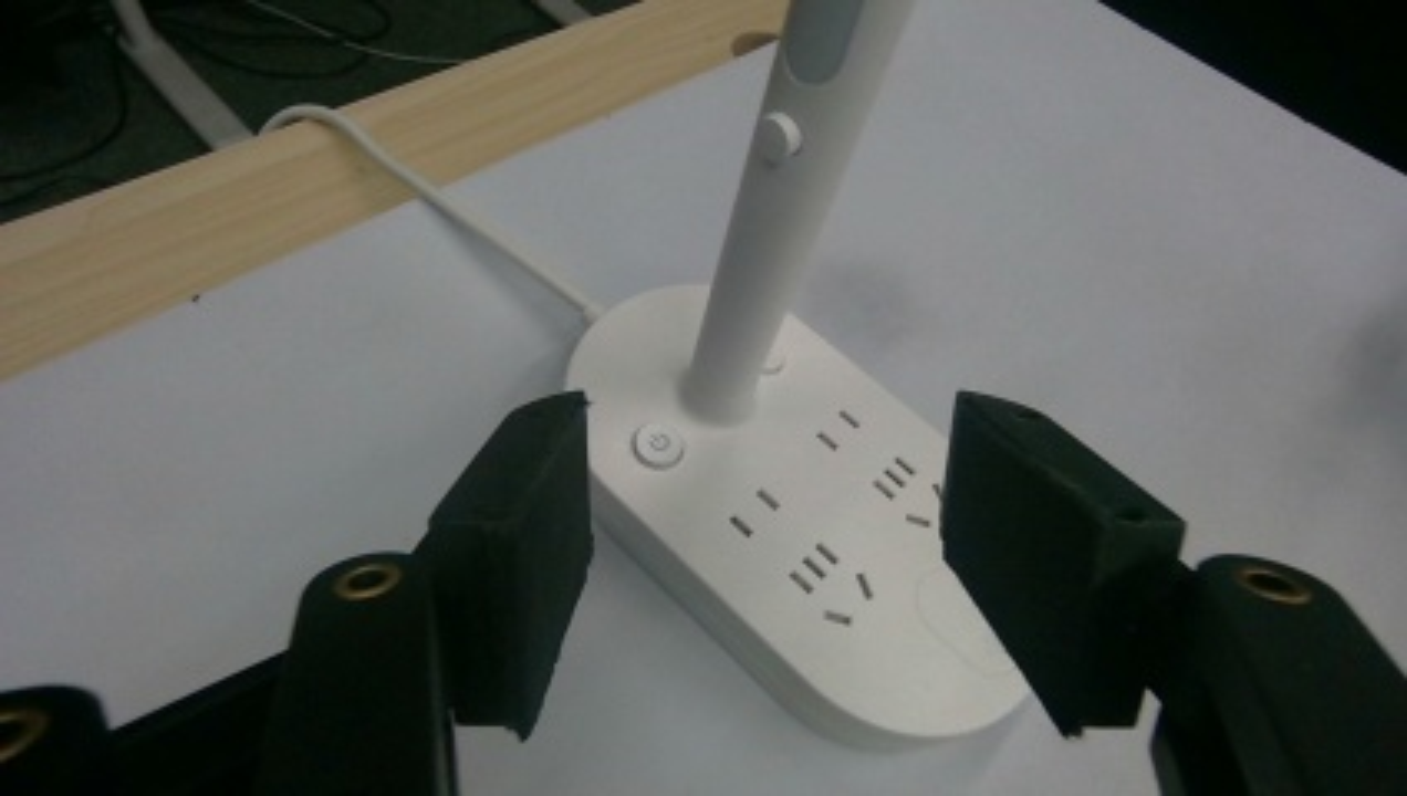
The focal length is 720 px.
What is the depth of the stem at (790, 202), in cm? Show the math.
True size ~ 2.0 cm
Edge pixels: (741, 182), (824, 216)
Size in the image = sqrt((824 - 741)**2 + (216 - 182)**2) = 90 px
Distance from the camera = focal length * true size / size in the image = 720 * 2.0 / 90 = 16.0 cm
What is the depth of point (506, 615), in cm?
7.0
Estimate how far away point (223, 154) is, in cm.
32.9
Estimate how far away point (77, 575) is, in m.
0.206
